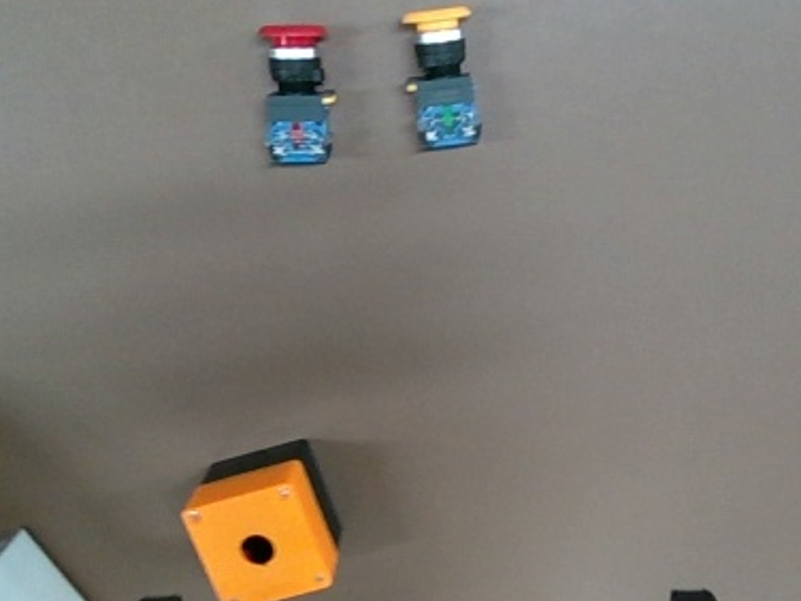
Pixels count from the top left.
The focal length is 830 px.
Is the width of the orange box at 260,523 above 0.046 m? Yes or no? yes
